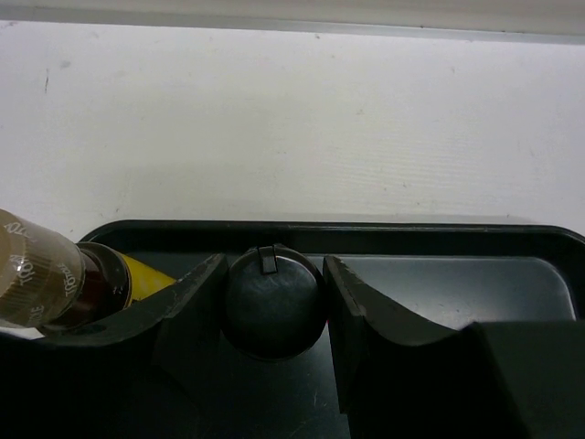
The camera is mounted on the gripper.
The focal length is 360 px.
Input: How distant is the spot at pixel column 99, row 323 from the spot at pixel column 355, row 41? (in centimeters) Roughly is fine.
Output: 30
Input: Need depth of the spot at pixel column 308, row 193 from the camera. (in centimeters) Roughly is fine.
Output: 26
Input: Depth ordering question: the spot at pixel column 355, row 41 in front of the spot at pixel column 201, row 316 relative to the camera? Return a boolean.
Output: False
